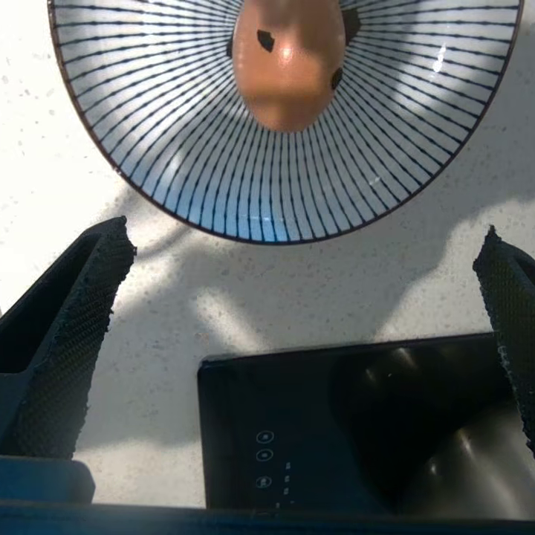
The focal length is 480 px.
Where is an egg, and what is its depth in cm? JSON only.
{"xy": [290, 59], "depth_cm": 17.3}
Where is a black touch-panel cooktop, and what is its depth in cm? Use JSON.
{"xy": [375, 423], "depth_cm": 34.0}
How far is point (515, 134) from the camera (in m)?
0.257
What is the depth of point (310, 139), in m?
0.229
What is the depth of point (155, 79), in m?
0.208
